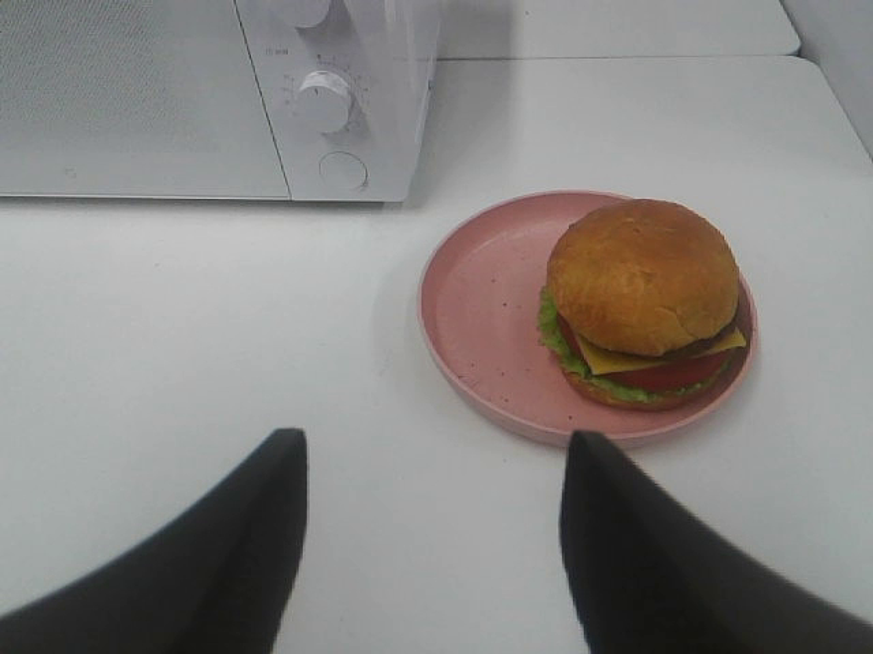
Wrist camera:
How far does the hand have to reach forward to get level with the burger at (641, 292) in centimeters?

About 21cm, forward only.

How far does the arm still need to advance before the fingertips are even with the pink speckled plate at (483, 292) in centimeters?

Around 33cm forward.

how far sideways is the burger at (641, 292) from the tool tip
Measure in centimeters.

Should be 11cm to the right.

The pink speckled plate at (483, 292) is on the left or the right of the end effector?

Right!

